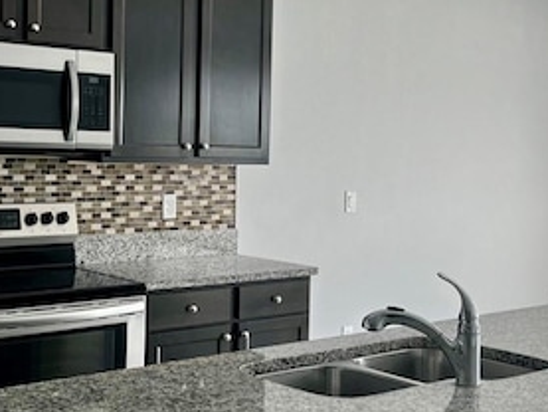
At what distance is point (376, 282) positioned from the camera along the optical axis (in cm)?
525

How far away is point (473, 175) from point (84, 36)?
2.93m

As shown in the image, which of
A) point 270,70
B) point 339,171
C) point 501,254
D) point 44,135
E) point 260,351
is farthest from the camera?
point 501,254

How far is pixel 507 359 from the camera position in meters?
2.50

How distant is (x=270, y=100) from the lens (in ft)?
14.2

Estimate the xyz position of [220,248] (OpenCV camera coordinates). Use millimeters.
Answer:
(-250, 198, 4532)

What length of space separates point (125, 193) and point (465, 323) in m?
2.31

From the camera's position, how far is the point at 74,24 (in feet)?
11.8

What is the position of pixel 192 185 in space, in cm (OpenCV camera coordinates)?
(-37, -10, 444)

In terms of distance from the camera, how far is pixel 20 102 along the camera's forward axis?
3469 millimetres

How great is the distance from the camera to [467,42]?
5699 millimetres

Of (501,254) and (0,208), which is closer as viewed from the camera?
(0,208)

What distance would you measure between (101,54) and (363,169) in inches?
75.2

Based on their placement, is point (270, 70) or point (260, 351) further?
point (270, 70)

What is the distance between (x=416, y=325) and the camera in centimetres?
214

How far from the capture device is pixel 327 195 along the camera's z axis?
4.99 m

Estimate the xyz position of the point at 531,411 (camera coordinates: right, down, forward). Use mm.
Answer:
(511, 406, 1932)

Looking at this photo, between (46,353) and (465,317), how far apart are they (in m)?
1.63

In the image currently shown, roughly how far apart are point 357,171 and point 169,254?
1.26 metres

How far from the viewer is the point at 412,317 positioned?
2117 millimetres

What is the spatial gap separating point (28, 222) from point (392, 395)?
85.2 inches

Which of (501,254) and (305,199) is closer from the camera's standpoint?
(305,199)

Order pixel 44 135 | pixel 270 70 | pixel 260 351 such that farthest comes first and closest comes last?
pixel 270 70 > pixel 44 135 > pixel 260 351
